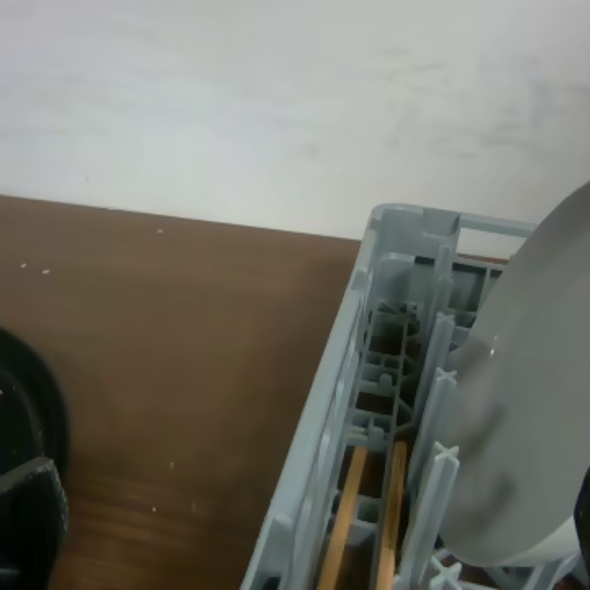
Taken left-right from the claw, the square grey dishwasher rack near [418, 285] is located 9 cm to the right.
The range from the camera to the square grey dishwasher rack is 46 cm.
